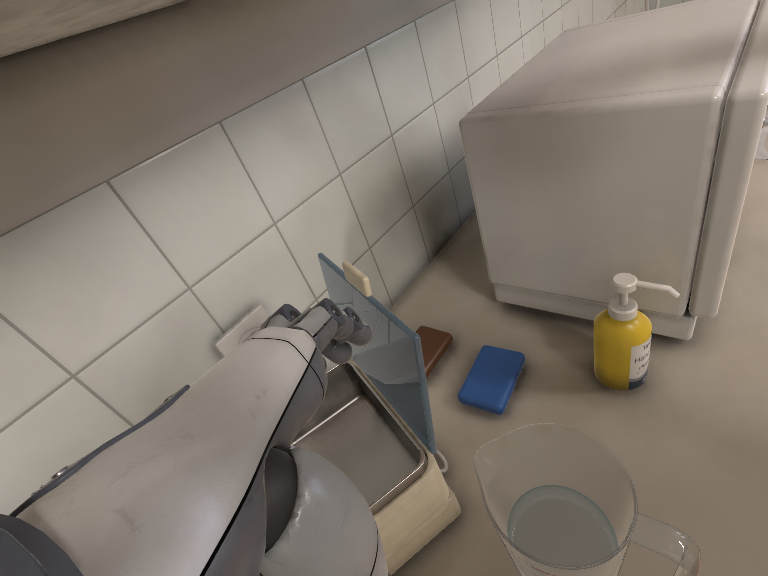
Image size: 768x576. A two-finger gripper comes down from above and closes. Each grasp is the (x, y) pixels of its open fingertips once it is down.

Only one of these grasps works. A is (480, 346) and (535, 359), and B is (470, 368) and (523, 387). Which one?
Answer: B

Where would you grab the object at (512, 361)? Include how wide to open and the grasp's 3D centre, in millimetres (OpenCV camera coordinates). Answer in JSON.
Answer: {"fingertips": [[465, 374], [523, 389]], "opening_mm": 89, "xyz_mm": [164, 140, 599]}

